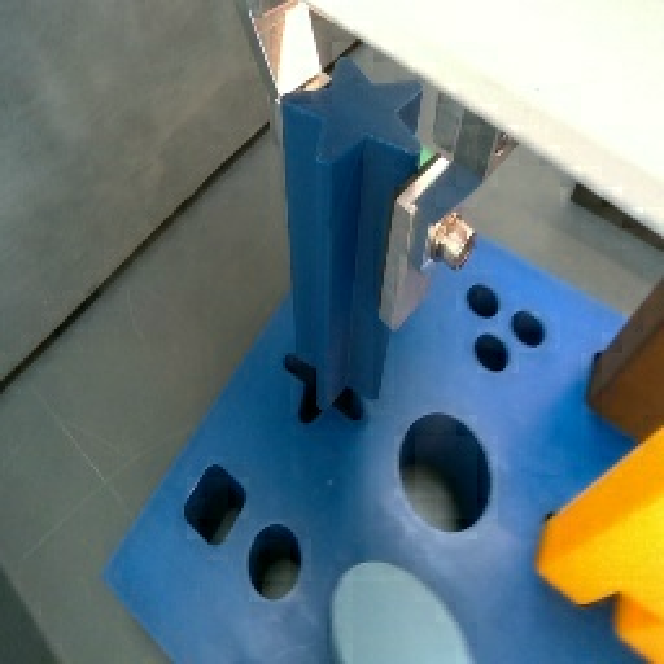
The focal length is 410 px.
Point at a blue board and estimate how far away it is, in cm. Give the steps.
Location: (333, 483)
Edge pixels: (182, 451), (626, 451)
Size in pixels = 626 - 182 = 444 px
Real size ~ 21.1 cm
Distance = focal length * real size / size in pixels = 410 * 21.1 / 444 = 19.5 cm
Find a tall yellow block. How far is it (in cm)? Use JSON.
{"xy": [610, 540], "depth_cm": 13.1}
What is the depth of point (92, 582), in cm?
21.1
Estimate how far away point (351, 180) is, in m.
0.116
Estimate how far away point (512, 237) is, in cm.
32.4
